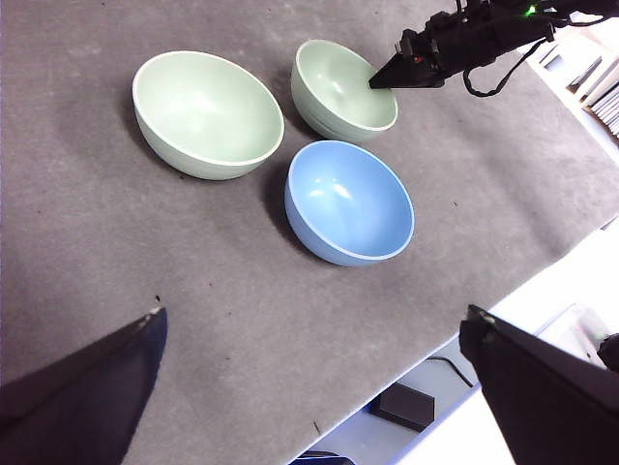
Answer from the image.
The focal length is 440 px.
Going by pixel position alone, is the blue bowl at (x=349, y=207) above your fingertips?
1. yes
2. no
1
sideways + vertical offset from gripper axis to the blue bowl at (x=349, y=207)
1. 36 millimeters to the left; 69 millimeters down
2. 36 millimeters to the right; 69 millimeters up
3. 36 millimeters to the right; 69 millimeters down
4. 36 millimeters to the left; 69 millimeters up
3
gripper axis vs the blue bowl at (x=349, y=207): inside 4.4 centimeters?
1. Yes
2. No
2
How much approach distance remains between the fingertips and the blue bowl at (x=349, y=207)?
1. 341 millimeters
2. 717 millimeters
1
